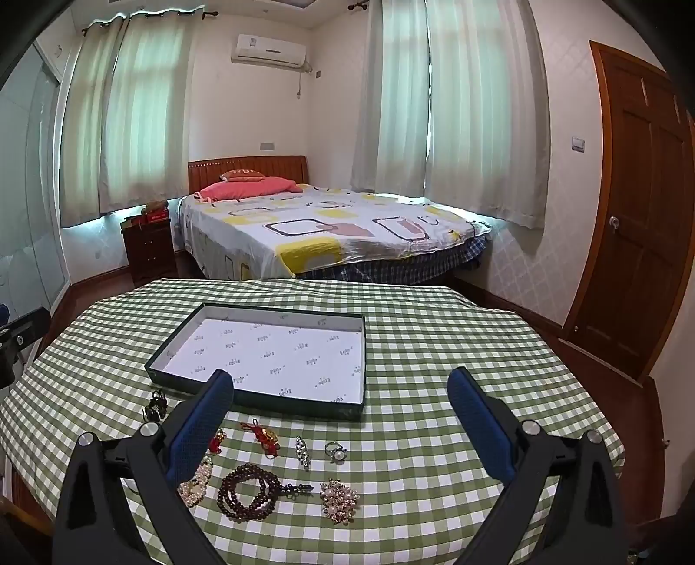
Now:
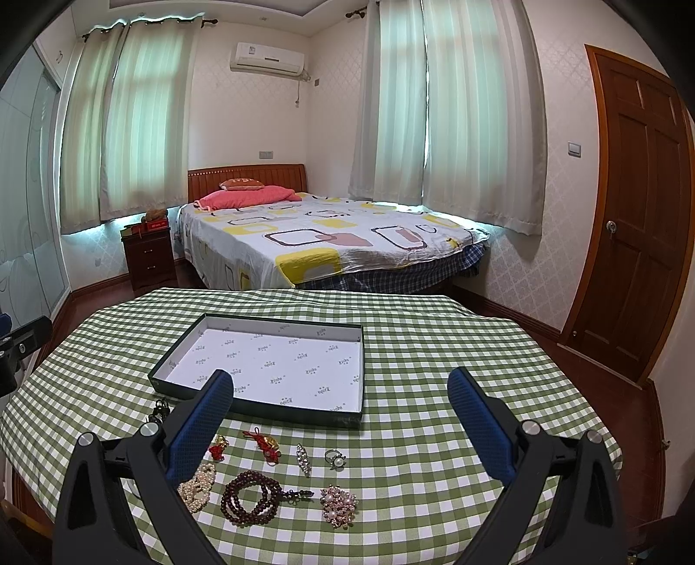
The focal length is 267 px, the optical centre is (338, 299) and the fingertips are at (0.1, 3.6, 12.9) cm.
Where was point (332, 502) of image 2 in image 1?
[332, 496]
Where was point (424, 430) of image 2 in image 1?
[426, 422]
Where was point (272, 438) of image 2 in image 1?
[271, 430]
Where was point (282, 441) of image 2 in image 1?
[281, 433]
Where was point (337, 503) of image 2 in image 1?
[337, 497]
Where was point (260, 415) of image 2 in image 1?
[259, 407]
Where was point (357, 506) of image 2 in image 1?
[358, 501]
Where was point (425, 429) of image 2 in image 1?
[428, 421]
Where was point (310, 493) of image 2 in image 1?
[309, 487]
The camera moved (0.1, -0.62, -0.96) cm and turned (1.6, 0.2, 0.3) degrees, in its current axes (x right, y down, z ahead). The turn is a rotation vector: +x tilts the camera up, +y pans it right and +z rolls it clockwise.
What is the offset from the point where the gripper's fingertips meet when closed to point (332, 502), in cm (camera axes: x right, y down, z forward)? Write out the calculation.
Match in image 1: (332, 496)
Lens distortion: too large to triangulate
Depth ≈ 21.7 cm
Right of the camera ≈ -0.7 cm
Down from the camera ≈ 21.0 cm
From the fingertips = (right, down, depth) − fingertips = (-0.7, 21.0, 21.7) − (0.1, 3.6, 12.9) = (-0.8, 17.4, 8.8) cm
Would closing now pinch that exact spot? no
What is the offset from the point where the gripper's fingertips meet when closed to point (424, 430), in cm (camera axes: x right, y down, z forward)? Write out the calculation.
Match in image 1: (426, 422)
Lens distortion: too large to triangulate
Depth ≈ 31.7 cm
Right of the camera ≈ 11.6 cm
Down from the camera ≈ 17.7 cm
From the fingertips = (right, down, depth) − fingertips = (11.6, 17.7, 31.7) − (0.1, 3.6, 12.9) = (11.5, 14.1, 18.8) cm
Would closing now pinch that exact spot? no
